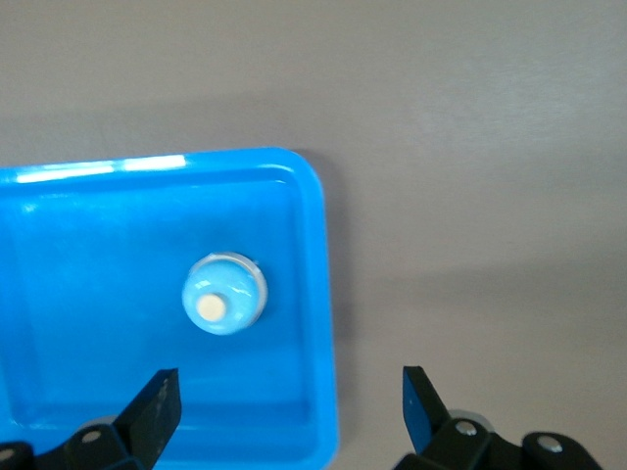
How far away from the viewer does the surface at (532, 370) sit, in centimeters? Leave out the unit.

30.5

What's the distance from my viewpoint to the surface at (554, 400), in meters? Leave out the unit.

0.308

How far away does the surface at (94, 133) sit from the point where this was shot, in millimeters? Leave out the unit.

304

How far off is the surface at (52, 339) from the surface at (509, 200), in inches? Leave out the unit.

15.9

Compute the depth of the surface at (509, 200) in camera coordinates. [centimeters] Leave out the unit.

28.4

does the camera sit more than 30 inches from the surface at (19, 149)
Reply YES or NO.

NO.

